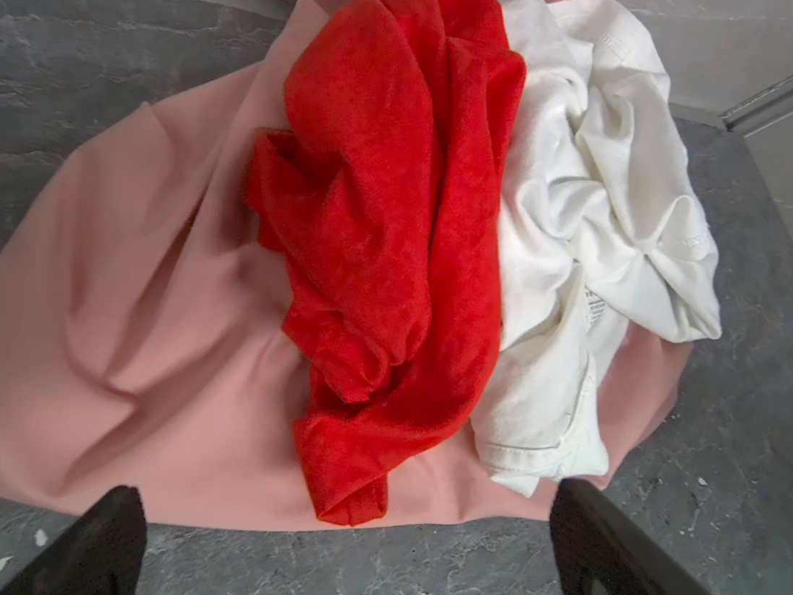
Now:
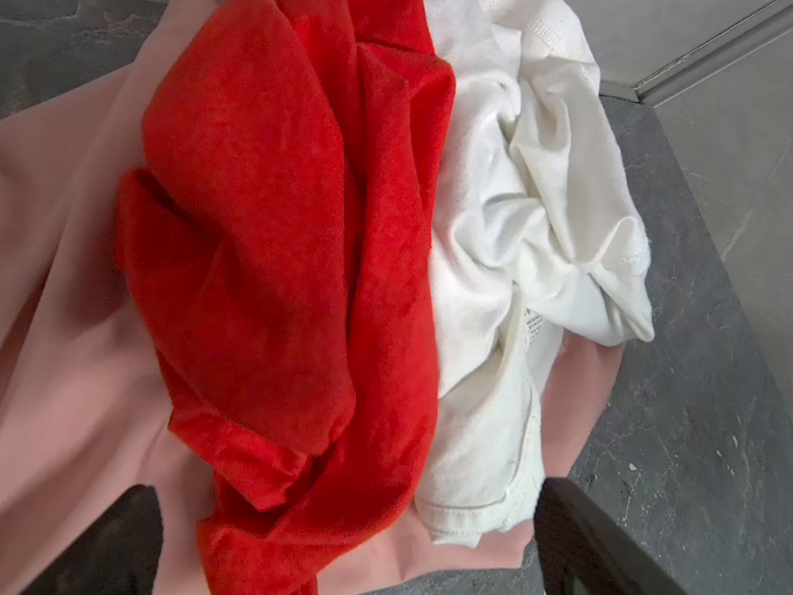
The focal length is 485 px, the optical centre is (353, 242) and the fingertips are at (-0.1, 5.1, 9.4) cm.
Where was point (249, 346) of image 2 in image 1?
[355, 247]
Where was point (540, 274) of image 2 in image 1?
[601, 254]
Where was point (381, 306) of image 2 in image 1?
[456, 236]
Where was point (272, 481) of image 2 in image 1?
[359, 381]
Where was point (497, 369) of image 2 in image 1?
[555, 330]
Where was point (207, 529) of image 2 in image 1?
[304, 420]
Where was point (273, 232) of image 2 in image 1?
[378, 162]
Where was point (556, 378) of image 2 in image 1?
[618, 367]
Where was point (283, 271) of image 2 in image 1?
[384, 192]
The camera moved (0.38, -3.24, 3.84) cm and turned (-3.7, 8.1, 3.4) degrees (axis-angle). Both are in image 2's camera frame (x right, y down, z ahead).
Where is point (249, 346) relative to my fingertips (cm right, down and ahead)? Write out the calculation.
In image 1: (355, 247)
Lens distortion: small
With the camera's turn undone = (355, 247) rotated by (3.7, -8.1, -3.4) degrees = (285, 217)
Parallax in y = 217 - 346 = -129 px
Pixels from centre = 217 - 242 = -25 px
Depth = (focal length × move down - pixels from centre × move ahead) / parallax = (485 × (-3.24) - (-25) × 3.84) / (-129) = (-1571.4 - (-96)) / (-129) = -1475.4 / (-129) = 11.4 cm
Right of the camera ≈ -2.4 cm
Down from the camera ≈ 2.3 cm
From the fingertips = (right, down, depth) - fingertips = (-2.4, 2.3, 11.4) - (-0.1, 5.1, 9.4) = (-2.3, -2.8, 2.0) cm
Would closing now pinch that exact spot? no
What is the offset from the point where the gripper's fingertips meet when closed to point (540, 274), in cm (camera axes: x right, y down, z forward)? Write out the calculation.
In image 1: (601, 254)
Lens distortion: small
With the camera's turn undone = (601, 254) rotated by (3.7, -8.1, -3.4) degrees = (519, 211)
Parallax in y = 211 - 274 = -63 px
Pixels from centre = 211 - 242 = -31 px
Depth = (focal length × move down - pixels from centre × move ahead) / parallax = (485 × (-3.24) - (-31) × 3.84) / (-63) = (-1571.4 - (-119.04)) / (-63) = -1452.36 / (-63) = 23.1 cm
Right of the camera = (x - centre x) × depth / focal length = (540 - 353) × 23.1 / 485 = 8.9 cm
Down from the camera = (y - centre y) × depth / focal length = (274 - 242) × 23.1 / 485 = 1.5 cm
From the fingertips = (right, down, depth) - fingertips = (8.9, 1.5, 23.1) - (-0.1, 5.1, 9.4) = (9.0, -3.6, 13.7) cm
Would closing now pinch that exact spot? no
